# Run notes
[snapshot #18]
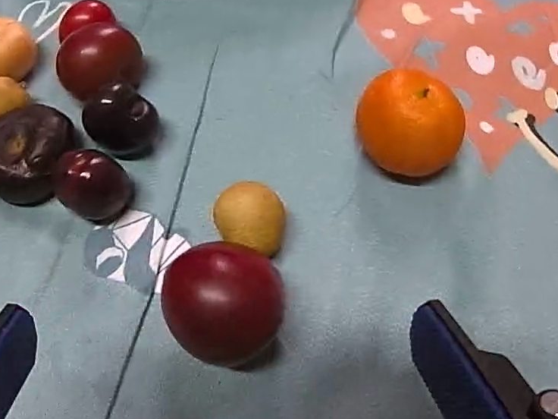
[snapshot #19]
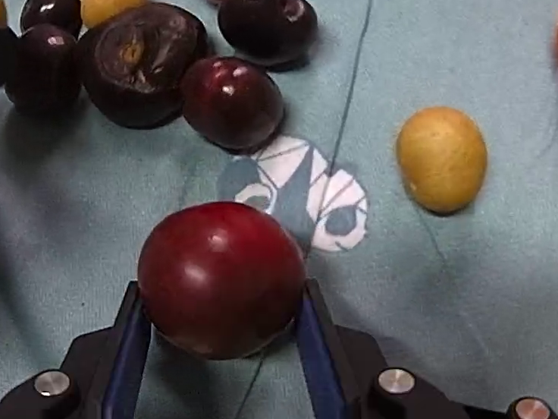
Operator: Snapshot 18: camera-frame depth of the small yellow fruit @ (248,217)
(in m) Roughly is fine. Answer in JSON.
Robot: {"result_m": 0.16}
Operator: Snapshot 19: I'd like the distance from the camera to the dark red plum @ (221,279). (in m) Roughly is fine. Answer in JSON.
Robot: {"result_m": 0.10}
